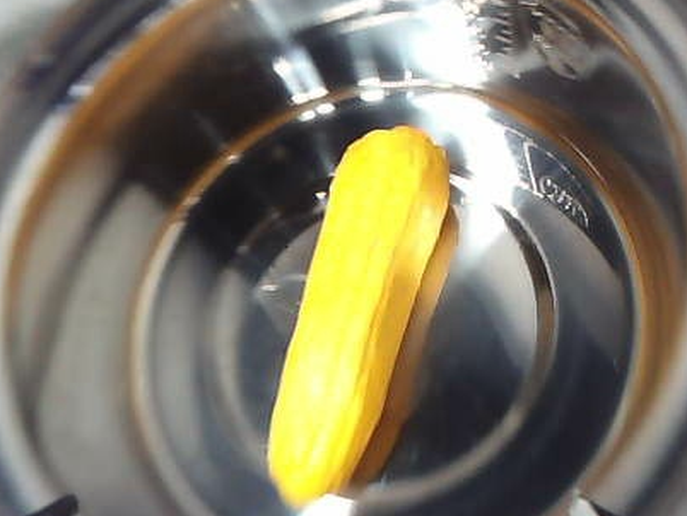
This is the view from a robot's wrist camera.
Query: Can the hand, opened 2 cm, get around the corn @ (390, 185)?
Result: no
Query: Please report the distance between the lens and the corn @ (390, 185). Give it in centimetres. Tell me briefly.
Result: The corn @ (390, 185) has a depth from the camera of 25.6 cm.
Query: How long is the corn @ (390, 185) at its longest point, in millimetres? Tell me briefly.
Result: The longest measurement of the corn @ (390, 185) is around 133 mm.
